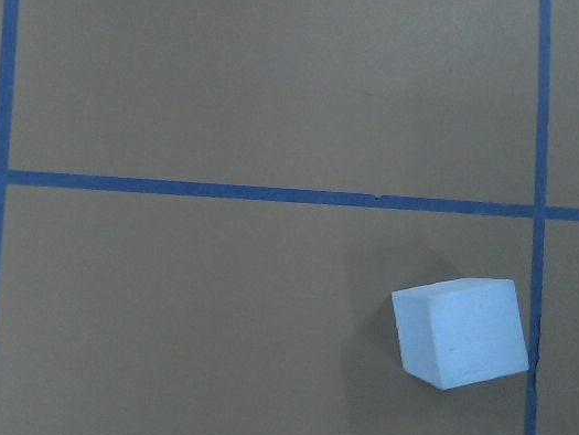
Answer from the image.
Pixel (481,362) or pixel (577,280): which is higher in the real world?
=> It's pixel (481,362).
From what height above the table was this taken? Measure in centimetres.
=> The camera is at 36.7 cm.
